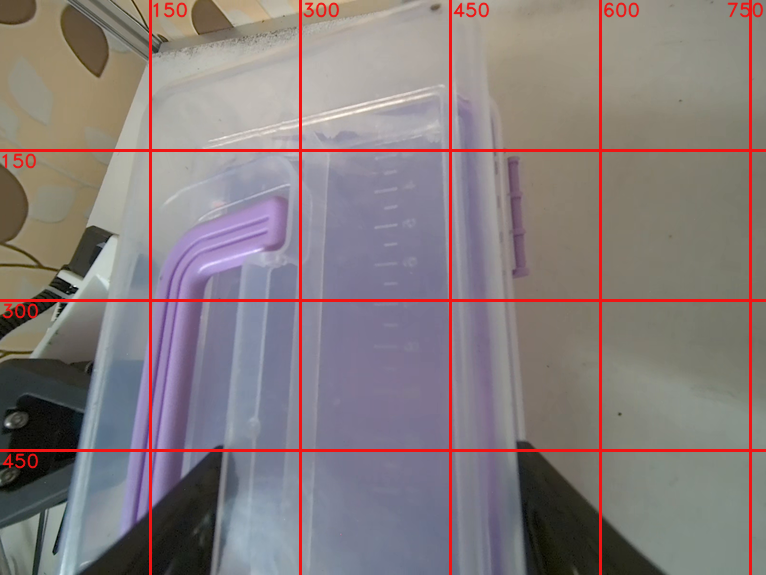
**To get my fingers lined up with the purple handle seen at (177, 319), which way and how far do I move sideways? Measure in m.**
0.065 left

